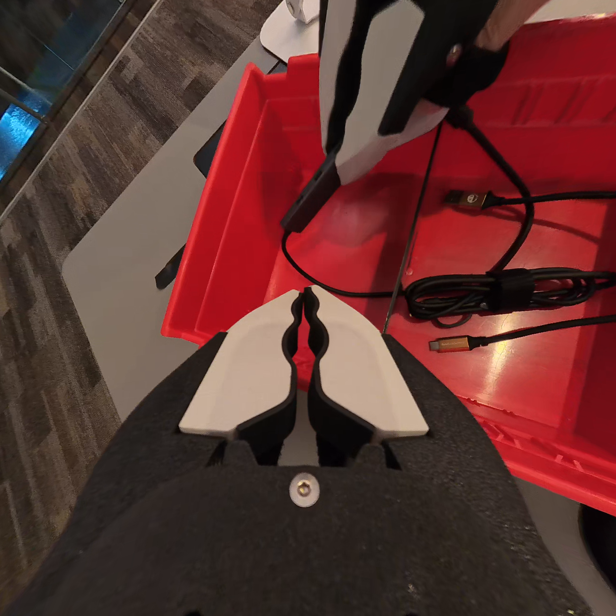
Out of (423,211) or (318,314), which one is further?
(423,211)

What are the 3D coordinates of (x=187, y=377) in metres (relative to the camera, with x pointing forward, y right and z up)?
(0.077, -0.036, -0.021)

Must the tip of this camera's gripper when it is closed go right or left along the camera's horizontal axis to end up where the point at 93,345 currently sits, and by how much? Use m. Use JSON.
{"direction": "left", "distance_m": 0.290}

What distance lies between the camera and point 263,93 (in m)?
0.208

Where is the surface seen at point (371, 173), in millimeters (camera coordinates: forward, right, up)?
(254, 63, 132)

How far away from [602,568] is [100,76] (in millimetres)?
2991

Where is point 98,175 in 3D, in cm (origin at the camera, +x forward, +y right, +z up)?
(166.8, -135.3, 85.8)

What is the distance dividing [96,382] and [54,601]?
1.773 meters

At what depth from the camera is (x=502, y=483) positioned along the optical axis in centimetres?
5.4

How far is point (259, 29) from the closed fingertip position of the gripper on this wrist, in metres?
1.922

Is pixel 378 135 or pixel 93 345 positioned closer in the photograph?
pixel 378 135

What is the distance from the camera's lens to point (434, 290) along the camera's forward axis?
202 mm

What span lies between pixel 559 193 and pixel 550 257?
0.051 metres

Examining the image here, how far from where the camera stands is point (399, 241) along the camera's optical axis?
236mm

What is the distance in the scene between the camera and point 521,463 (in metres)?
0.109

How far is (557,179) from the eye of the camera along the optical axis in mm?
199

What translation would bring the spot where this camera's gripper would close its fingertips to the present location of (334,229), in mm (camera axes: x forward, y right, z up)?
(115, 28, 70)

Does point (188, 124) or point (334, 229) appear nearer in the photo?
point (334, 229)

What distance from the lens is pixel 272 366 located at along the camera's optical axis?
0.081 metres

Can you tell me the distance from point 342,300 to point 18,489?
2.325m

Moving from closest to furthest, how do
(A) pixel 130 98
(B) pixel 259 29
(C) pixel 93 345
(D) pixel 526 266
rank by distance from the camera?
(D) pixel 526 266, (C) pixel 93 345, (B) pixel 259 29, (A) pixel 130 98

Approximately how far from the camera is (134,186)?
1.242 ft

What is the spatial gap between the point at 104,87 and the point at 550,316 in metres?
2.748

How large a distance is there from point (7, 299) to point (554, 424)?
111.39 inches

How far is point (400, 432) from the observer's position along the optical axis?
6.4 centimetres

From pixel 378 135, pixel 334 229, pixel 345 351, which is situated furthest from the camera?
pixel 334 229

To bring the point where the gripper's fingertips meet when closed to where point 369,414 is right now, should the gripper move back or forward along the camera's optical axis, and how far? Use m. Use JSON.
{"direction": "back", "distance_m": 0.077}
